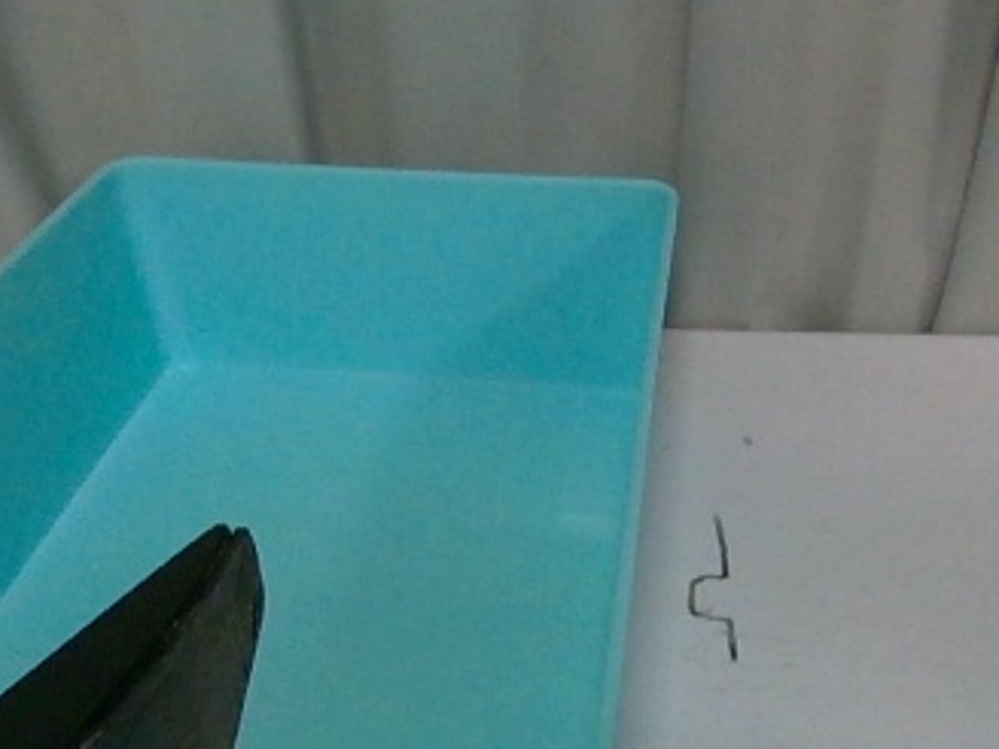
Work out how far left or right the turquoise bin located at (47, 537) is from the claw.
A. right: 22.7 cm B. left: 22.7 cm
B
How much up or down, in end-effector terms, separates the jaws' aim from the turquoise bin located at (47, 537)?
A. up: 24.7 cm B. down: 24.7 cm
B
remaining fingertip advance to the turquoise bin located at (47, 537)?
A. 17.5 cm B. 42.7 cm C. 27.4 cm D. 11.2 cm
C
